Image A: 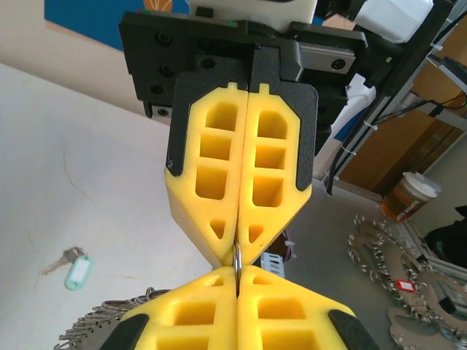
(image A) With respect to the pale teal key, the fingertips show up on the right side of the frame.
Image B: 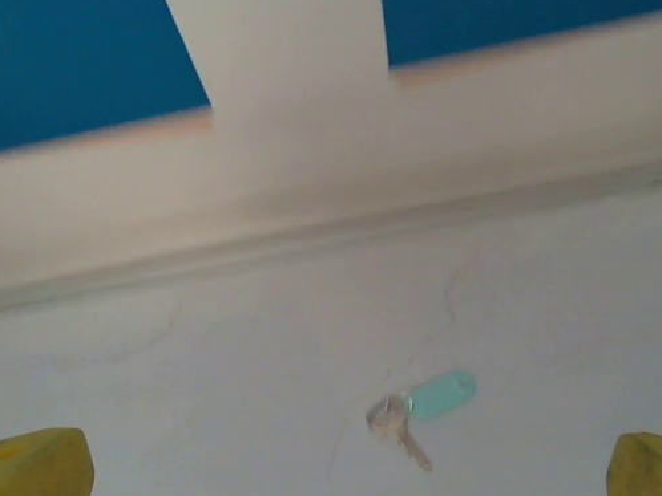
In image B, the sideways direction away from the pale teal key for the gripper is left.
